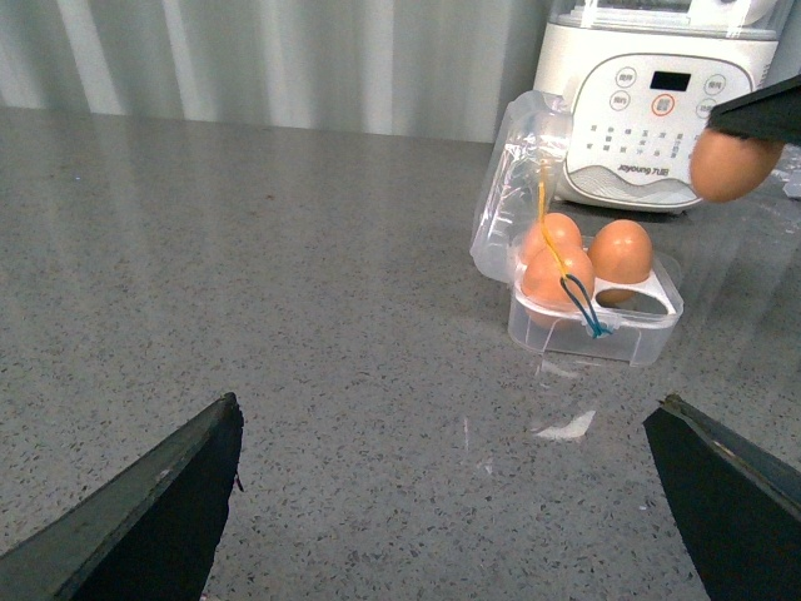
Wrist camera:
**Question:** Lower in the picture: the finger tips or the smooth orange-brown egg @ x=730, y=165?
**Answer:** the finger tips

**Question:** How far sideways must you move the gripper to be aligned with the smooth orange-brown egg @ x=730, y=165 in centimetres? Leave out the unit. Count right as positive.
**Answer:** +15.6

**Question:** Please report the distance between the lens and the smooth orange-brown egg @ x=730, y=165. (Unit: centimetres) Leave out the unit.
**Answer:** 24.6

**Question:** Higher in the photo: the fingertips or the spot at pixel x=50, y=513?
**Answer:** the fingertips

